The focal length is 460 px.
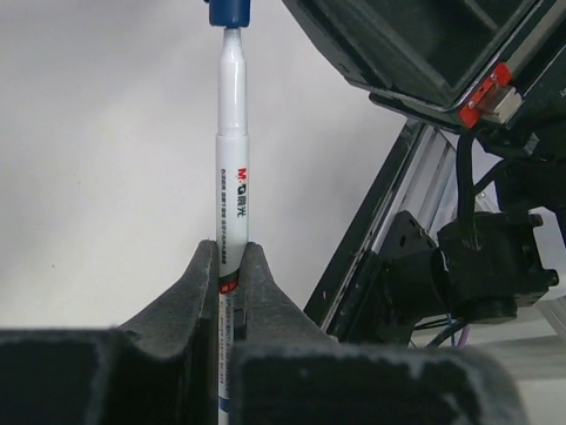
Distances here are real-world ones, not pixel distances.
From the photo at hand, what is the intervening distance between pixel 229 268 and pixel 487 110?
3.40 inches

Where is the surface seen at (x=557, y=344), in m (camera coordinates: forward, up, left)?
(0.758, -0.210, -0.435)

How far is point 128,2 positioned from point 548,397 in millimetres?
813

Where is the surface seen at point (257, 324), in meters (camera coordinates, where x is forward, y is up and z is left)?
(0.083, -0.020, 0.005)

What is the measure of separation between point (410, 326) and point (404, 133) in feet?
0.88

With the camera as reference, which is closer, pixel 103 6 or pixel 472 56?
pixel 472 56

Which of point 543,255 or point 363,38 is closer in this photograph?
point 363,38

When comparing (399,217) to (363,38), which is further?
(399,217)

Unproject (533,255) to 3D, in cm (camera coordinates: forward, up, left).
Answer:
(36.7, -3.3, -19.4)

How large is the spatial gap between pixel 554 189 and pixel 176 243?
0.25m

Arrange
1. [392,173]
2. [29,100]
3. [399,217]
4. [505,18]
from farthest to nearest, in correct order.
1. [392,173]
2. [399,217]
3. [29,100]
4. [505,18]

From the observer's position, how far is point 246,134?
13.4 cm

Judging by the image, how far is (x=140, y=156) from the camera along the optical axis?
35.2 cm

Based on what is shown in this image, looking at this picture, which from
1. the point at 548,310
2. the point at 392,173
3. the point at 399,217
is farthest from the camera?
the point at 548,310

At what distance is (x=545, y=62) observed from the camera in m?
0.14

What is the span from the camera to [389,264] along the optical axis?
0.47 meters

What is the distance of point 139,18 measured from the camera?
1.295ft

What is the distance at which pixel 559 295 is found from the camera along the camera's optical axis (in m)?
0.38

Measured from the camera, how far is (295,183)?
0.45m

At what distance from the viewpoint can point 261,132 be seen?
0.45 meters

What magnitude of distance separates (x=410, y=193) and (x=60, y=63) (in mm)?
412

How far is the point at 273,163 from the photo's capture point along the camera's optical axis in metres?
0.44
